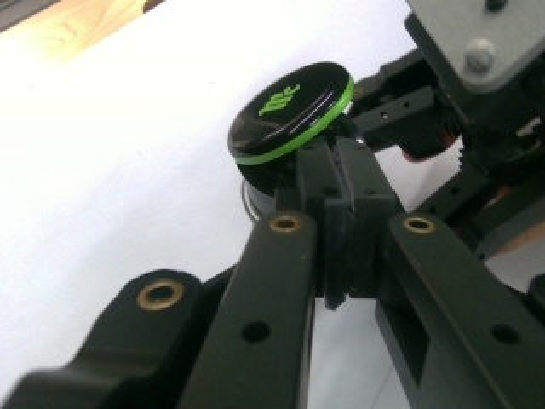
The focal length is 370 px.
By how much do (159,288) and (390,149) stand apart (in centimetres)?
21.0

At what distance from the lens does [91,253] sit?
211 millimetres

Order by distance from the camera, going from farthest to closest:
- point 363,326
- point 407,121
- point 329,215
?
point 363,326 → point 407,121 → point 329,215

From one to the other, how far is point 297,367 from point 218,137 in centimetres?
21.7

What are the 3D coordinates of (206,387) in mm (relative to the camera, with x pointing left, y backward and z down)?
(8, -45, 22)

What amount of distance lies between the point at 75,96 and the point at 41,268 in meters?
0.12

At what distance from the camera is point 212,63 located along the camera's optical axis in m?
0.28

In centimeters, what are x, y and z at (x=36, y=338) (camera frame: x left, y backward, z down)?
(11.4, -19.0, 6.5)

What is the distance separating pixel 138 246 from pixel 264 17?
0.22 meters

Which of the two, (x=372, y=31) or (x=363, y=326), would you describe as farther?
(x=372, y=31)

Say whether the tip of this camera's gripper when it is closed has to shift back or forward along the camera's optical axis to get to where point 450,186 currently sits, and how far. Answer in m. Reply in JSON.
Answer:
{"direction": "forward", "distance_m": 0.021}

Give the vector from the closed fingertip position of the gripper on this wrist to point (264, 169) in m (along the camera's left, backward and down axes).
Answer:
(0.017, -0.026, -0.008)

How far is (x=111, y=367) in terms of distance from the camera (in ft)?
0.16

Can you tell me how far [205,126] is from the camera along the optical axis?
0.834 feet

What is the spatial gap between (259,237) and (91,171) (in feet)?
0.65

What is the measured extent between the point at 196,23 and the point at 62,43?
0.11 metres

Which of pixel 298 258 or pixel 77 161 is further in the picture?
pixel 77 161

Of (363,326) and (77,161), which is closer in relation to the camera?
(363,326)

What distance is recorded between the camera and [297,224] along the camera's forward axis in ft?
0.25

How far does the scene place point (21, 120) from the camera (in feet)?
0.84

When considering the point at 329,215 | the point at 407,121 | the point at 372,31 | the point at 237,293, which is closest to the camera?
the point at 237,293

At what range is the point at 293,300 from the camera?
57 mm

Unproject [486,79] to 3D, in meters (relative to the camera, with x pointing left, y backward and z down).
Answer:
(-0.050, -0.081, -0.029)

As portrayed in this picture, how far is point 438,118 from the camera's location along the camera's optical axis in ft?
0.48

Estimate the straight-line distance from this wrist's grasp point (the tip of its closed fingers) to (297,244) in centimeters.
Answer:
4.0

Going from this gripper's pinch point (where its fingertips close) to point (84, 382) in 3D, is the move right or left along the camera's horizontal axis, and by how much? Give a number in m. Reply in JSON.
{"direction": "left", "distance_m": 0.036}

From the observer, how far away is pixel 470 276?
0.06 meters
